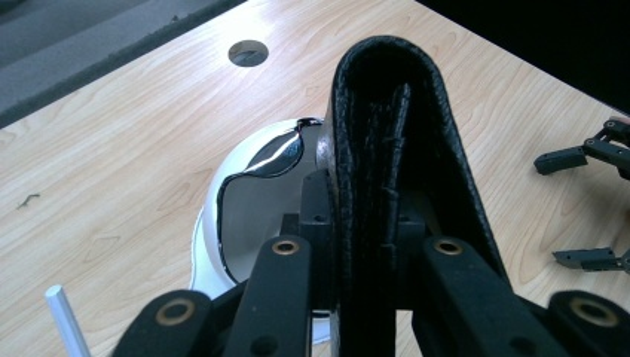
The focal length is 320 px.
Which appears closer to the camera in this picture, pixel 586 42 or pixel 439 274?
pixel 439 274

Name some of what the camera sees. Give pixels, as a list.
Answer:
- folded black leather wallet (390, 149)

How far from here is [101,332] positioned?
0.795ft

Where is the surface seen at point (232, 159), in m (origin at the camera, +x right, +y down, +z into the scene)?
(-0.049, -0.011, 0.190)

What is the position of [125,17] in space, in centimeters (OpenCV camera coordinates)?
(-80.2, -68.3, 135.2)

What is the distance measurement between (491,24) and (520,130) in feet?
3.14

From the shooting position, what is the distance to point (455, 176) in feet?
0.28

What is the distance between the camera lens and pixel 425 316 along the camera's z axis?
0.07m

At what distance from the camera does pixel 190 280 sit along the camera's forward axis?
252mm

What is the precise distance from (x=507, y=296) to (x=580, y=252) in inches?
11.11

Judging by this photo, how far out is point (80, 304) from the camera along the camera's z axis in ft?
0.83

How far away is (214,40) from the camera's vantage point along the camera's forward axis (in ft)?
1.34

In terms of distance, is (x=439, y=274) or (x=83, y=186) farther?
(x=83, y=186)

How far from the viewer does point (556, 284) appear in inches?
10.85

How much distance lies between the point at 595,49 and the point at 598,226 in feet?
2.92

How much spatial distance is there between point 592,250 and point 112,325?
38.4 centimetres

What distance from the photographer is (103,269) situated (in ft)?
0.87

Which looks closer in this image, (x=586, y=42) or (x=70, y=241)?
(x=70, y=241)
